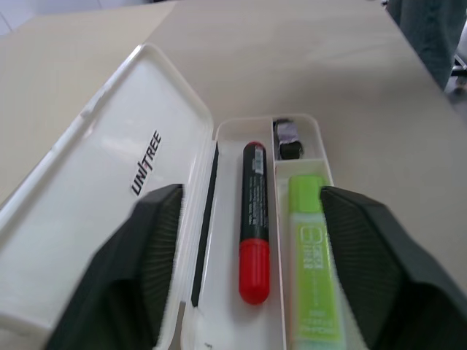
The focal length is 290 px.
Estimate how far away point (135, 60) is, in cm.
19.1
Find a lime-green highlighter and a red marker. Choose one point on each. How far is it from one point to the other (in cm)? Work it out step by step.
Lime-green highlighter: pixel (317, 329), depth ≈ 13.7 cm
Red marker: pixel (253, 287), depth ≈ 15.7 cm
Offset across the image ≈ 3.2 cm
Depth offset = 15.7 - 13.7 = 2.0 cm
Straight-line distance = √(offset across the image² + depth offset²) = √(3.2² + 2.0²) = 3.8 cm
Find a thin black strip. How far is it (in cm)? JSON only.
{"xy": [206, 218], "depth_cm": 20.6}
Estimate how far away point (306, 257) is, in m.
0.16
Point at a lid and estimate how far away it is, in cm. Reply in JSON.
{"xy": [303, 186], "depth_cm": 19.7}
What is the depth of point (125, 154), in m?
0.16
